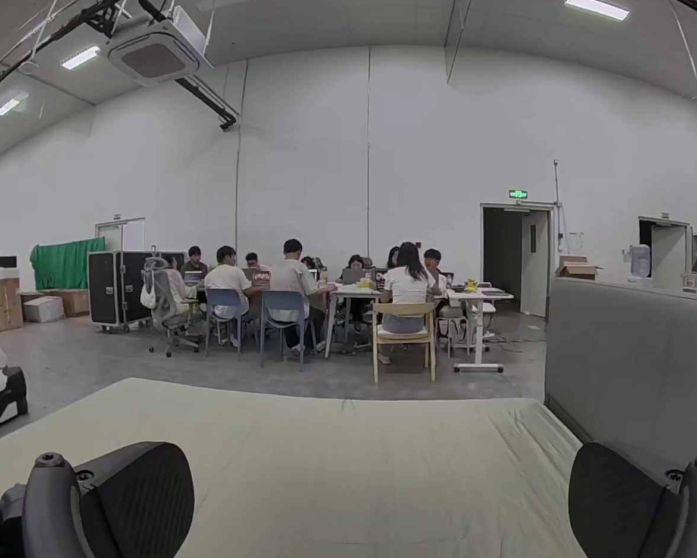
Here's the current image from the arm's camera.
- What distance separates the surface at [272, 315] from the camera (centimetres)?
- It's 334.8 cm away.
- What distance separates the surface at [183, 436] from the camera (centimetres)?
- It's 98.4 cm away.
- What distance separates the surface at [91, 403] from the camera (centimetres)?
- It's 114.1 cm away.
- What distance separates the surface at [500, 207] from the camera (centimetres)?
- It's 578.6 cm away.
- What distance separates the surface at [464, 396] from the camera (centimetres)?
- It's 246.8 cm away.
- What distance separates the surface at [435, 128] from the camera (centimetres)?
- It's 580.2 cm away.
